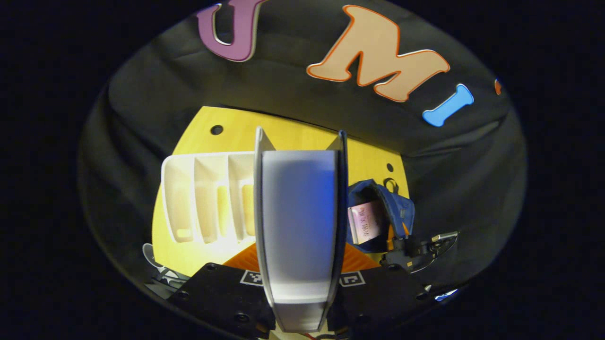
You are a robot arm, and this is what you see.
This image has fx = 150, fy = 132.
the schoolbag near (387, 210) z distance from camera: 384 millimetres
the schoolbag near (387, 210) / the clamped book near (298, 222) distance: 416 millimetres
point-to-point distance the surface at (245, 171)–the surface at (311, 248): 394 millimetres
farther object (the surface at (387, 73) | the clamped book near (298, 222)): The surface at (387, 73)
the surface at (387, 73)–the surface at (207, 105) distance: 654 millimetres
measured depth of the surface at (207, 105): 481 millimetres
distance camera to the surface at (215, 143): 484 millimetres
